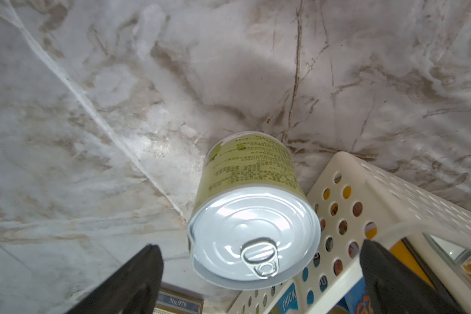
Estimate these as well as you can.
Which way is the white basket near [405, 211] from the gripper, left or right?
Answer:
right
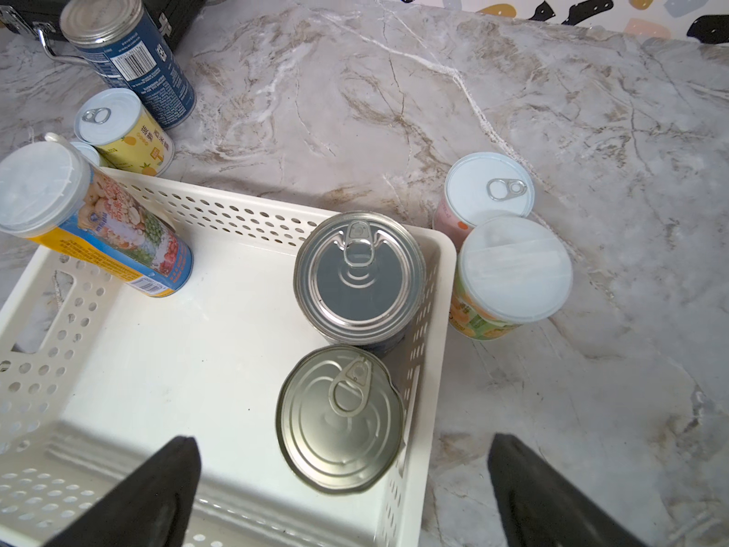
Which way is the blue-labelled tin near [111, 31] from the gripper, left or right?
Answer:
left
